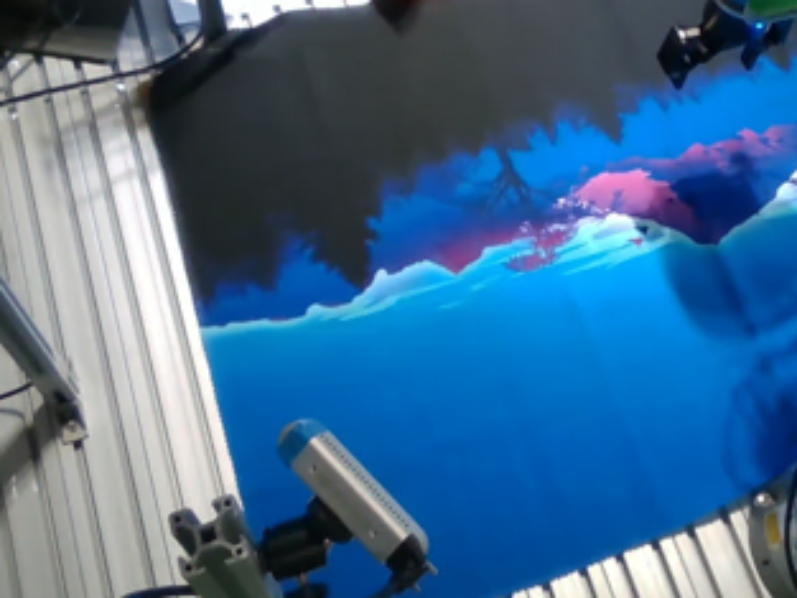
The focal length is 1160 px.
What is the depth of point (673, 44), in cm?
125.2
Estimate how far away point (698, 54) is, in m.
1.267
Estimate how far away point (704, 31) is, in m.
1.241
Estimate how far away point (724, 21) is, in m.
1.204
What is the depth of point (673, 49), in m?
1.249
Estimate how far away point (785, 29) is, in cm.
128.1
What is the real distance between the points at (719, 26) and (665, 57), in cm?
8.2
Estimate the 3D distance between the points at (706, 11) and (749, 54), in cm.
12.8
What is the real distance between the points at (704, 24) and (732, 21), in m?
0.046
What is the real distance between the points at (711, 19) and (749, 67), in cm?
14.0
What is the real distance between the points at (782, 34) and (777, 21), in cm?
2.2
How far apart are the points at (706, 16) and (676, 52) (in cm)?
5.0
